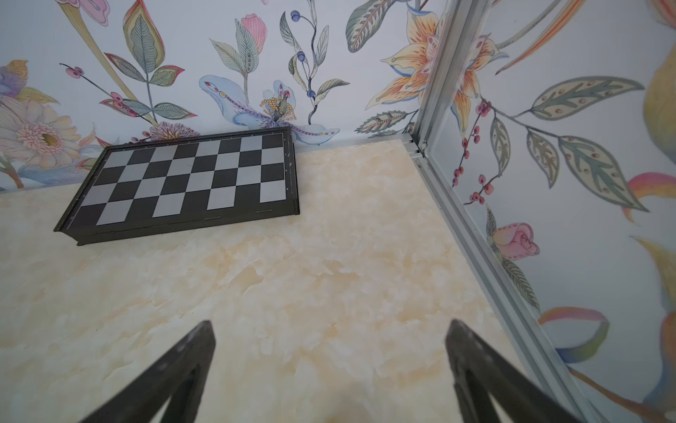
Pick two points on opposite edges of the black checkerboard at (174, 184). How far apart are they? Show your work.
Physical span ~ 30.1 cm
Opposite edges: (78, 195), (294, 171)
Span in pixels = sqrt((294 - 78)**2 + (195 - 171)**2) = 217 px
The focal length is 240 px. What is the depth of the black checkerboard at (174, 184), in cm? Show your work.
Distance = focal length * physical span / span in pixels = 240 * 30.1 / 217 = 33.3 cm
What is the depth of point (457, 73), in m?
0.402
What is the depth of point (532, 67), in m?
0.277
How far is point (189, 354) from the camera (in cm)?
7.7
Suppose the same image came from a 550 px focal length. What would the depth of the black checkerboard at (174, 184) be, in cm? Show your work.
Distance = focal length * physical span / span in pixels = 550 * 30.1 / 217 = 76.3 cm
